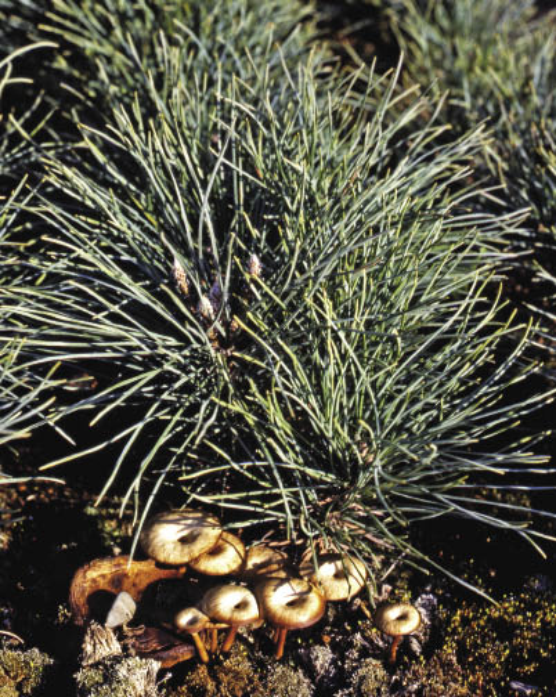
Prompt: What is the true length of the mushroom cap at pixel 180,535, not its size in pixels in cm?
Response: 3.4

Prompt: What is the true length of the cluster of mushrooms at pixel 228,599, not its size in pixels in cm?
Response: 14.5

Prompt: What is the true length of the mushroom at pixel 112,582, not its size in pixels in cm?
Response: 5.2

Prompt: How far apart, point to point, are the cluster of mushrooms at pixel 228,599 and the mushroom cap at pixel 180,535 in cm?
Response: 3.8

